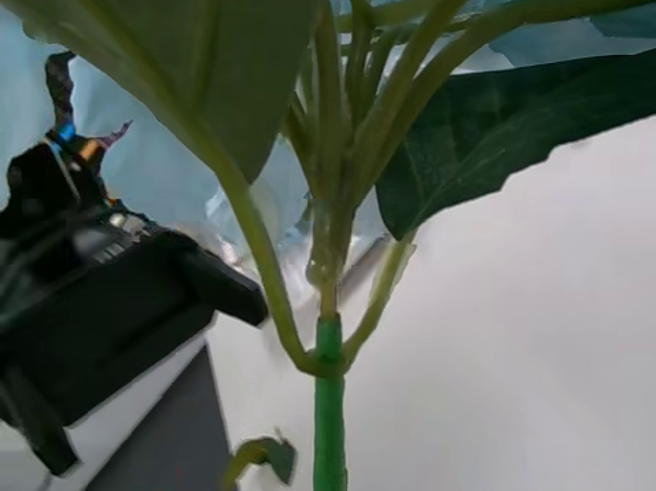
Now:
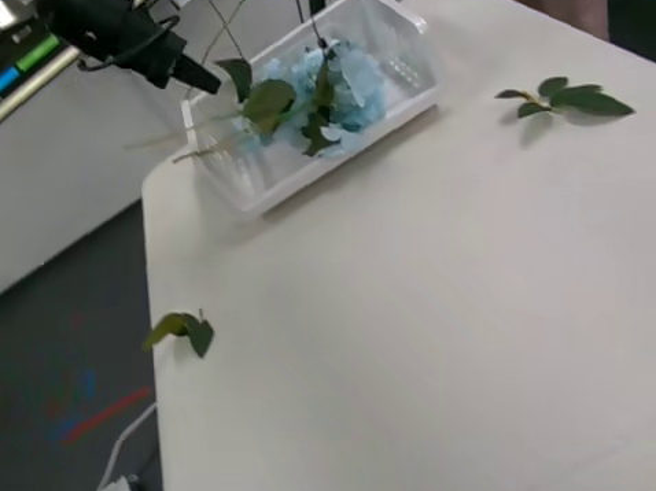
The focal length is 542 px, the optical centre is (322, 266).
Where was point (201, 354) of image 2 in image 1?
[286, 480]
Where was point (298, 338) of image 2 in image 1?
[386, 436]
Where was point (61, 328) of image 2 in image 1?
[174, 474]
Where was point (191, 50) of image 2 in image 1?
hidden
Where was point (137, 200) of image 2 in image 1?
hidden
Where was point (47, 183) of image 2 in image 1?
hidden
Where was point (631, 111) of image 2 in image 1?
out of view
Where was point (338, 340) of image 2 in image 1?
[432, 428]
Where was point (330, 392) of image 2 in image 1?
out of view
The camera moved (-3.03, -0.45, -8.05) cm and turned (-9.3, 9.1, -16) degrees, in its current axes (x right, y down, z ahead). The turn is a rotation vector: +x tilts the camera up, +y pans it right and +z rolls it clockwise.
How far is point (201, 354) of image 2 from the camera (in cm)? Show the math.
Same point in image 1: (286, 480)
Lens distortion: small
Corrected for the turn = (286, 480) rotated by (9.3, -9.1, 16) degrees = (157, 360)
Parallax in x = 157 - 201 = -44 px
Pixels from centre = 157 - 322 = -165 px
Depth = (focal length * move right - pixels from centre * move ahead) / parallax = (542 * (-3.03) - (-165) * (-8.05)) / (-44) = (-1642.26 - 1328.25) / (-44) = -2970.51 / (-44) = 67.5 cm
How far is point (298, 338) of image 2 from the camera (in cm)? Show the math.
Same point in image 1: (386, 436)
Lens distortion: small
Corrected for the turn = (386, 436) rotated by (9.3, -9.1, 16) degrees = (264, 343)
Parallax in x = 264 - 298 = -34 px
Pixels from centre = 264 - 322 = -58 px
Depth = (focal length * move right - pixels from centre * move ahead) / parallax = (542 * (-3.03) - (-58) * (-8.05)) / (-34) = (-1642.26 - 466.9) / (-34) = -2109.16 / (-34) = 62.0 cm
